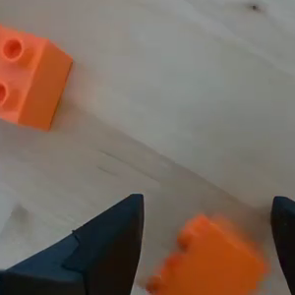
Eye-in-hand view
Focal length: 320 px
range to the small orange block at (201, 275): 9.8 cm
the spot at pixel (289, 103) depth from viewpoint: 11.1 cm
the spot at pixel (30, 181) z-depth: 14.0 cm
